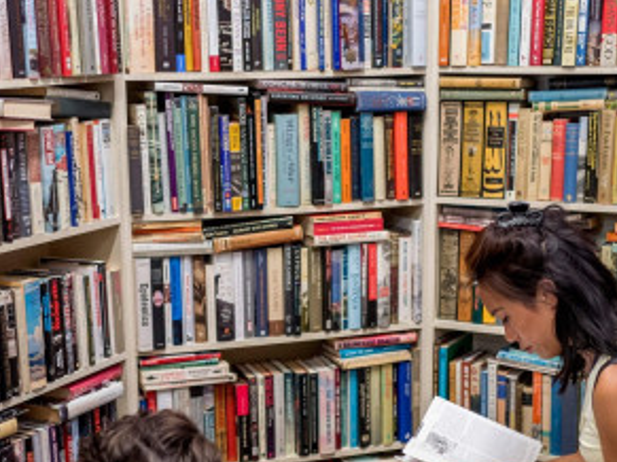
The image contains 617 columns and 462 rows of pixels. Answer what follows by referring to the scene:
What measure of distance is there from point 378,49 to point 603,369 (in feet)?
4.79

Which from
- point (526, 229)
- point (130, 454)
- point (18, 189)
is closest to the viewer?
point (130, 454)

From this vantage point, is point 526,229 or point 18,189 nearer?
point 526,229

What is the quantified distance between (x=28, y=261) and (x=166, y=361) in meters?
0.46

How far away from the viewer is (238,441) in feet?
10.6

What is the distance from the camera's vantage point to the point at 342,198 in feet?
10.7

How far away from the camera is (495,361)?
333 centimetres

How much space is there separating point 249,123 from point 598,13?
1.00 meters

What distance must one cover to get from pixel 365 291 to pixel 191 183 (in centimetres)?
62

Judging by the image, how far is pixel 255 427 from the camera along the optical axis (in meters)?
3.23

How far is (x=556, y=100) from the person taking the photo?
3.19 meters

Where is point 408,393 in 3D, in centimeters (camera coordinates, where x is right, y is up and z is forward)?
(30, -50, 339)

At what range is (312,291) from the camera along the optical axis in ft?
10.7

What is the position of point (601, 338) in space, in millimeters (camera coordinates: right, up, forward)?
(558, -205, 2124)

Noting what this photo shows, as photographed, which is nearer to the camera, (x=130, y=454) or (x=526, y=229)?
(x=130, y=454)

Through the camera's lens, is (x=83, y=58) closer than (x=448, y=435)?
No

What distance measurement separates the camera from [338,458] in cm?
339

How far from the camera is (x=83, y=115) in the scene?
2894mm

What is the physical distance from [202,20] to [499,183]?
953 mm

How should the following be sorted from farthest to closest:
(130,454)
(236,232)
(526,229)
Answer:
(236,232) > (526,229) > (130,454)

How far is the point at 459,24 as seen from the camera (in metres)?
3.25

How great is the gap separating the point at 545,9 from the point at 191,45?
98 centimetres

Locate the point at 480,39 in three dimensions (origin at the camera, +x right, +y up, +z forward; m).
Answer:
(0.49, 0.54, 3.24)
